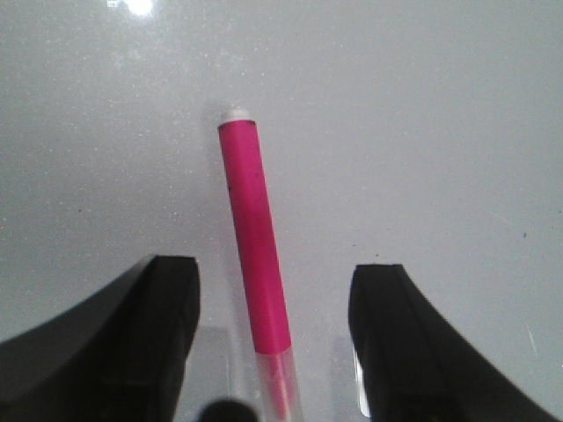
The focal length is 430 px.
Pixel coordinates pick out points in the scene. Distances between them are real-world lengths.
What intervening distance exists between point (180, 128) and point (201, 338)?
8.7cm

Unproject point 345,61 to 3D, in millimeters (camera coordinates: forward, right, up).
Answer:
(196, 28, 59)

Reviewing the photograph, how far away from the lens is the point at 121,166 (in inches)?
6.99

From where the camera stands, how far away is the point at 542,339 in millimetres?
202

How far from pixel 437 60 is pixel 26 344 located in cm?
19.4

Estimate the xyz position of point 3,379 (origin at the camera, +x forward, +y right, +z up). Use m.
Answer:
(0.062, -0.040, -0.027)

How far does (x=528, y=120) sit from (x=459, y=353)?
168 millimetres

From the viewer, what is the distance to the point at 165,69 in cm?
18.3

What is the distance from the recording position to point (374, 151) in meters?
0.195

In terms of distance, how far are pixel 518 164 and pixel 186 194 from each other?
0.154 m

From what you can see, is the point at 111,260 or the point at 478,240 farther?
the point at 478,240

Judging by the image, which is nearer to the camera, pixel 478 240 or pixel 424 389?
pixel 424 389

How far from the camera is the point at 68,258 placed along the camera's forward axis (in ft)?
0.566

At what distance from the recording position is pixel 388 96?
19.8 cm

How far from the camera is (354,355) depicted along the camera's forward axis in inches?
7.40

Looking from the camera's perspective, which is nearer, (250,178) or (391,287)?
(391,287)

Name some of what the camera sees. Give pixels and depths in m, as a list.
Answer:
- marker [256, 265]: 0.170 m

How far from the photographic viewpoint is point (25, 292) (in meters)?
0.169
